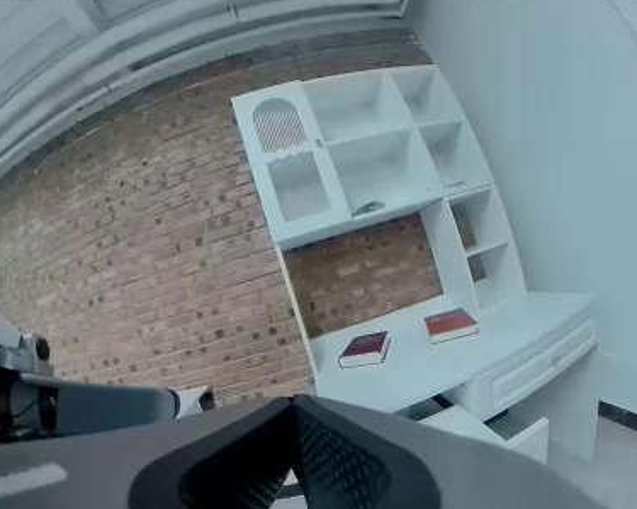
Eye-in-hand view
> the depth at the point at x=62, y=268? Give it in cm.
Roughly 109cm.
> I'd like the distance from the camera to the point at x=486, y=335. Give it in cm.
75cm or so.
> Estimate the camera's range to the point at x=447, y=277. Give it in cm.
The depth is 111cm.
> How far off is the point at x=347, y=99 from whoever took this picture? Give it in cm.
116cm.
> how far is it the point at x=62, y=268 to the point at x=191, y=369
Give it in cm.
The distance is about 100cm.
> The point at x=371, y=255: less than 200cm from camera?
Yes.
